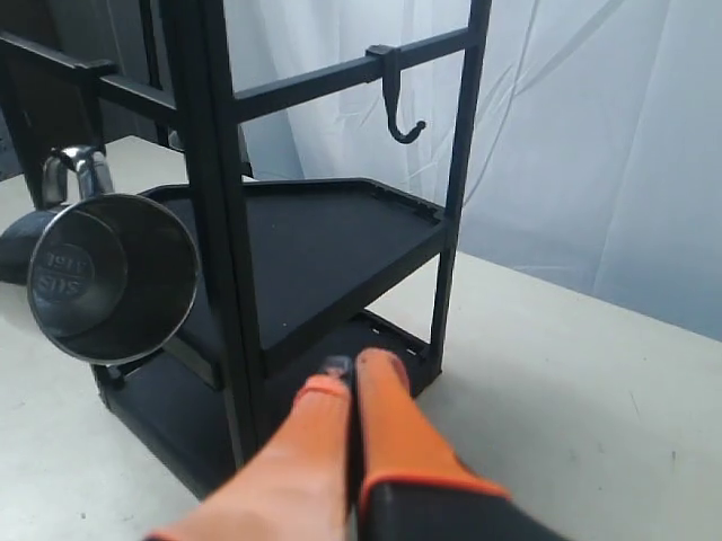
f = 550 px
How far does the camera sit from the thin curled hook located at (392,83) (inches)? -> Estimated at 13.0 in.
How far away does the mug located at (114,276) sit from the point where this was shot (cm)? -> The depth is 33.5 cm.
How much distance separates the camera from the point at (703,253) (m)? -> Approximately 0.684 m.
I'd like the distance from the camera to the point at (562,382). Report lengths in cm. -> Its depth is about 56.9 cm.
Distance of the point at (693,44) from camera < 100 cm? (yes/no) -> Yes
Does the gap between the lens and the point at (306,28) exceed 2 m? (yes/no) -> No
